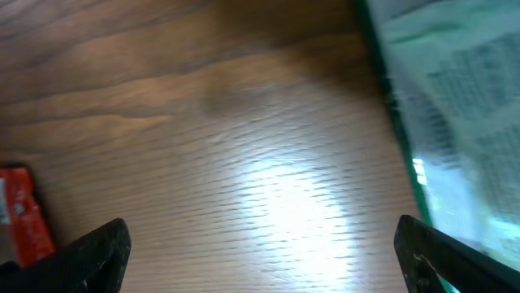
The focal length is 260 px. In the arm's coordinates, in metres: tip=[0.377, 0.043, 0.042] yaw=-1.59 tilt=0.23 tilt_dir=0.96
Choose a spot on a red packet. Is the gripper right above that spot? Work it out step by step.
Red packet: pixel (22, 220)
Going straight down, the gripper lands at: (276, 180)
Error right in the picture ≈ -0.176 m
Error up in the picture ≈ -0.044 m
Picture right, in the arm's axes = (cos(yaw), sin(yaw)) = (cos(-1.59), sin(-1.59)) = (-0.019, -1.000)
Picture up, in the arm's axes = (-sin(yaw), cos(yaw)) = (1.000, -0.019)
Move = error right × picture right + error up × picture up = -0.176 × (-0.019, -1.000) + (-0.044) × (1.000, -0.019) = (-0.041, 0.177) m
Goal = tip + move = (0.377, 0.043) + (-0.041, 0.177) = (0.336, 0.220) m
Distance to move = √((-0.041)² + 0.177²) = 0.182 m
Lined up (within 0.02 m)? 0.182 ≥ 0.02, so no
